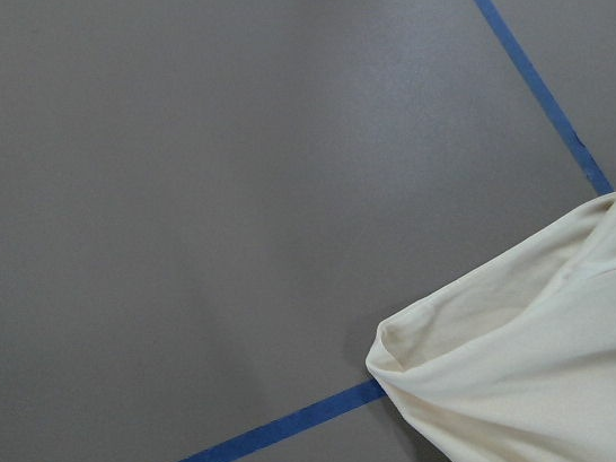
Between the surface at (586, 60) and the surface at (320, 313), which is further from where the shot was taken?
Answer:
surface at (586, 60)
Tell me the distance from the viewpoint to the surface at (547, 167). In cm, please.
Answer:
30.7
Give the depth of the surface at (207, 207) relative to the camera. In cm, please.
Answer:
30.2
